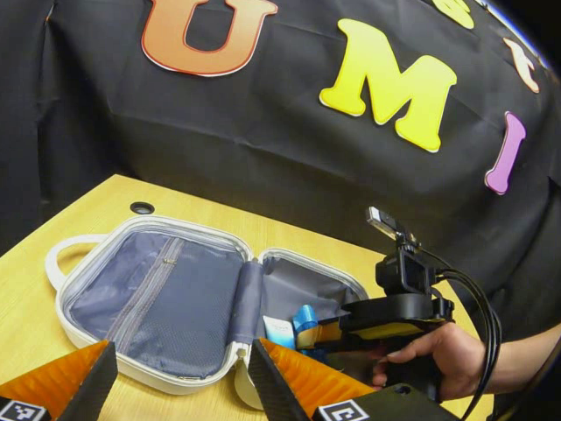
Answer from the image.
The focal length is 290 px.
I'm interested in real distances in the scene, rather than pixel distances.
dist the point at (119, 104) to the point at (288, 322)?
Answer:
61 centimeters
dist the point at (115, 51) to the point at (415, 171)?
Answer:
79 centimeters
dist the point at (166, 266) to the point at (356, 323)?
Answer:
25 centimeters
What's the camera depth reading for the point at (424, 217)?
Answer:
73 centimeters
